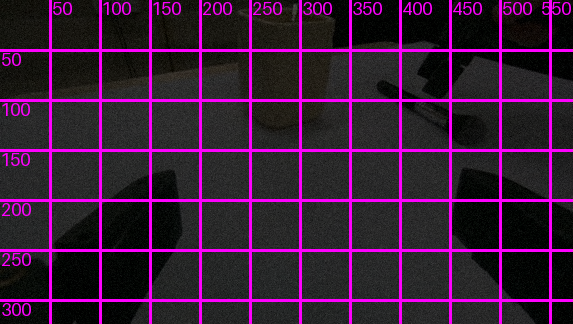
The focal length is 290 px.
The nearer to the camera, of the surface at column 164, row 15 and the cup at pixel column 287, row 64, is the cup at pixel column 287, row 64.
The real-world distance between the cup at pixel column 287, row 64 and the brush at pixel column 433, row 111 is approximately 19.1 cm.
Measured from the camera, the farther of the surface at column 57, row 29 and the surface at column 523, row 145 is the surface at column 57, row 29.
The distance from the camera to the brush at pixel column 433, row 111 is 34.8 cm.
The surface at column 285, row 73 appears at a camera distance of 28.1 cm.
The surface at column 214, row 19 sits 146.0 cm from the camera.
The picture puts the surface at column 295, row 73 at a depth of 28.6 cm.
